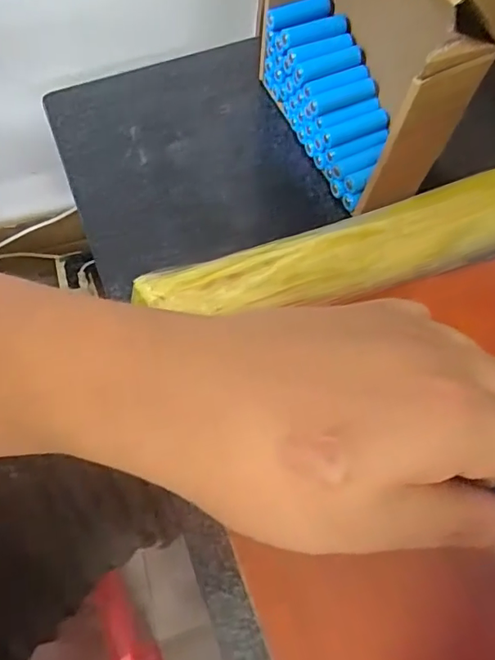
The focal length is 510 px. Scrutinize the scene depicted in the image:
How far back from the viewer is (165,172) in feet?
1.250

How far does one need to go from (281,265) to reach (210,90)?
0.253 meters

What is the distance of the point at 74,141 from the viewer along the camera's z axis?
0.383 m

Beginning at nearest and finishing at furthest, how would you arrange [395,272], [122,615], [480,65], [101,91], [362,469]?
1. [362,469]
2. [395,272]
3. [480,65]
4. [101,91]
5. [122,615]

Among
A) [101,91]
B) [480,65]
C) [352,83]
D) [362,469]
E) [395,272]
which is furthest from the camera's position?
[101,91]

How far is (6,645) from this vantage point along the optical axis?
15.44 inches

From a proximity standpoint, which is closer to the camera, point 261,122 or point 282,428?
point 282,428

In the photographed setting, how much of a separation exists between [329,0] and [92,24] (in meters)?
0.410

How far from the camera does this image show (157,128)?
0.390 m

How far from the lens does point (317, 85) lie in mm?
355

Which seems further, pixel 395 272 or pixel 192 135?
pixel 192 135

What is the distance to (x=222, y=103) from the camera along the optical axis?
1.327ft

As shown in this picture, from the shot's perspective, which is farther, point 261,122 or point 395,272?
point 261,122

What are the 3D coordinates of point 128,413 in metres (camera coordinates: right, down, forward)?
(-0.036, 0.025, 0.156)

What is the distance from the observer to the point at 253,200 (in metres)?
0.384

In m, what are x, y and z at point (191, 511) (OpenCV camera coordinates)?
(-0.032, 0.100, 0.299)

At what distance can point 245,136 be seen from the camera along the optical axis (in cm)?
39.7

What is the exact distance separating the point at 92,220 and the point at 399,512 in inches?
11.66

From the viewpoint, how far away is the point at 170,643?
3.016 ft

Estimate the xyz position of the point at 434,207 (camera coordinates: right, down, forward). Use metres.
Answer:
(0.087, -0.058, 0.235)

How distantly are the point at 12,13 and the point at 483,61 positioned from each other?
562mm

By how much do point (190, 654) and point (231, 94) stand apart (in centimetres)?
89.0

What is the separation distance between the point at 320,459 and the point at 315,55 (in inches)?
12.49
